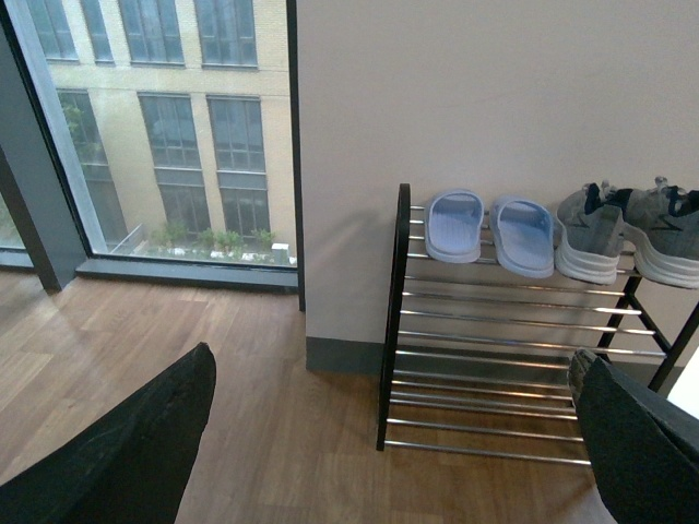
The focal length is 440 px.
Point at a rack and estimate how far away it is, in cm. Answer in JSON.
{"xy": [460, 384], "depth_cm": 101.8}
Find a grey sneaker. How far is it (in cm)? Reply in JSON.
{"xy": [661, 217], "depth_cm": 57.7}
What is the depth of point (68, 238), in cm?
148.8
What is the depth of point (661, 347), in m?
0.777
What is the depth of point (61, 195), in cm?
143.5
